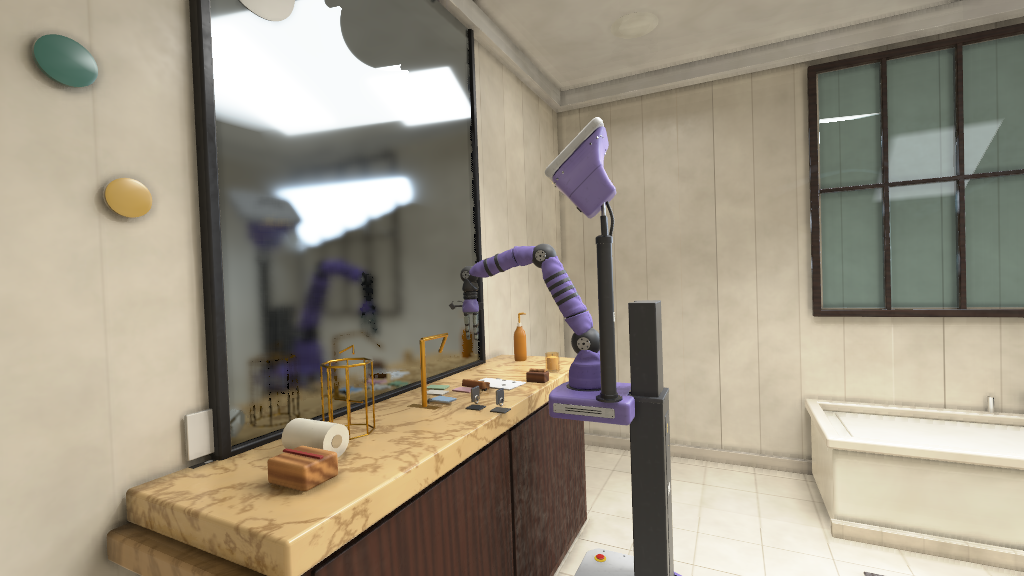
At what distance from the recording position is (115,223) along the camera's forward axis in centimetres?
105.7

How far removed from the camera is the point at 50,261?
955mm

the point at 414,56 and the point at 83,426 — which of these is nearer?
the point at 83,426

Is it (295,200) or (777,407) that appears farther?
(777,407)

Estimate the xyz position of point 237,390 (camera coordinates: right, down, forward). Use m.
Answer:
(-0.783, 0.292, 1.284)

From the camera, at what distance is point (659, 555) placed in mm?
1550

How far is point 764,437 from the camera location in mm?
3192

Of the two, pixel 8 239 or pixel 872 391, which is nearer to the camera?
pixel 8 239

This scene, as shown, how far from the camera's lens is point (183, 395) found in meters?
1.179

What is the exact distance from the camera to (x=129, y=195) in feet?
3.500

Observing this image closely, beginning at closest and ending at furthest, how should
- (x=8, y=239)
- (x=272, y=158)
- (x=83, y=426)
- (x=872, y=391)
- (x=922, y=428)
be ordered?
(x=8, y=239)
(x=83, y=426)
(x=272, y=158)
(x=922, y=428)
(x=872, y=391)

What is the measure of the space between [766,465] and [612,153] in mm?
2557

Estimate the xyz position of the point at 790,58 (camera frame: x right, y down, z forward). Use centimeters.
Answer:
(183.1, -150.9, 296.0)

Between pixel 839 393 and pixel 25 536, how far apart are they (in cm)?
378.9

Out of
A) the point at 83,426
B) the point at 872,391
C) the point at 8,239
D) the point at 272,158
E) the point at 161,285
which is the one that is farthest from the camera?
the point at 872,391

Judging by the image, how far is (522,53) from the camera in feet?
9.814

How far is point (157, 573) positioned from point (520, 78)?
3090 mm

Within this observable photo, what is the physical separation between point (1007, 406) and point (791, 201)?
5.516 ft

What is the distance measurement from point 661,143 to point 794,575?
278.3cm

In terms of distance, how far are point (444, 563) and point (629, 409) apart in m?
0.729

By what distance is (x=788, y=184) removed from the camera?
3.079 metres

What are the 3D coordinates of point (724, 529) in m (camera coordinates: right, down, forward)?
(1.151, 1.308, 2.438)

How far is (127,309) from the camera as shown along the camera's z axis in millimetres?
1075
